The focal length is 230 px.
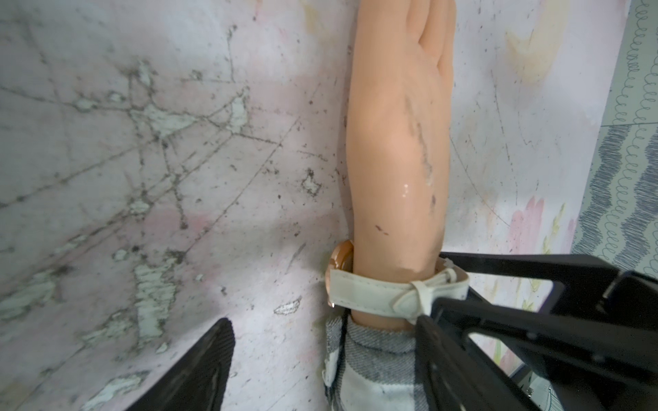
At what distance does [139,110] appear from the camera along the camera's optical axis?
79mm

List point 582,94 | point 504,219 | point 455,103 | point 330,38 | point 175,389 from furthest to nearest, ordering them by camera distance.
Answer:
point 582,94, point 504,219, point 455,103, point 330,38, point 175,389

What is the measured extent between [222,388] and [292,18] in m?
0.14

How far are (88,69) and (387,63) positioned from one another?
0.334 feet

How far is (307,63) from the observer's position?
108 millimetres

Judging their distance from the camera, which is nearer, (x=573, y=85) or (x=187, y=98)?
(x=187, y=98)

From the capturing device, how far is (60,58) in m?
0.07

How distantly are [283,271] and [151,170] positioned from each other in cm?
7.1

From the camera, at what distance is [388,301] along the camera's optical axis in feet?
0.34

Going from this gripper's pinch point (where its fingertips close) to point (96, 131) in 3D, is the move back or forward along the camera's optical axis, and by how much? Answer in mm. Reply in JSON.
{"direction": "back", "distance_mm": 21}

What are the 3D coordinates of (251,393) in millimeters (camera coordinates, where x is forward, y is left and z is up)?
(121, 38, -95)

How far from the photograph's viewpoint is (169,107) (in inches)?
3.29

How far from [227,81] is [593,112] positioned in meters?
0.55

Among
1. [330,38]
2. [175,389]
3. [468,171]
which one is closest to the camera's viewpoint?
[175,389]

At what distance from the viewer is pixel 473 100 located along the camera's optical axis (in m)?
0.18

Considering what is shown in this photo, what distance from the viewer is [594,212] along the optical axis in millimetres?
480

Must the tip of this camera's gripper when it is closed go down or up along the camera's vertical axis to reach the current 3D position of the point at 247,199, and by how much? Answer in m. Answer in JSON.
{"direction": "up", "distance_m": 0.051}

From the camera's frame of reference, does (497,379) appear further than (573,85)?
No

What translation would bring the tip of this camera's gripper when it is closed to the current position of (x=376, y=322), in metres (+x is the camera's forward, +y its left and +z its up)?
(0.015, -0.025, -0.004)

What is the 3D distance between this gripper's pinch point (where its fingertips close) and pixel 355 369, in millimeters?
33

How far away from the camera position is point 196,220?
0.09 metres

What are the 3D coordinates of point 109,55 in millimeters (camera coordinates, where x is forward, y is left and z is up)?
(73, 68, 43)

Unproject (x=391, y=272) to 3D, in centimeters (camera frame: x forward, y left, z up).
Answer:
(10.8, -3.2, -3.1)

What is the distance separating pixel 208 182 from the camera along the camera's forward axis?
0.309ft

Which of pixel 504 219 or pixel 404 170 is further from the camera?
pixel 504 219

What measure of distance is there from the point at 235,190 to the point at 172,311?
53 millimetres

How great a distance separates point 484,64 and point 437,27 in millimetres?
101
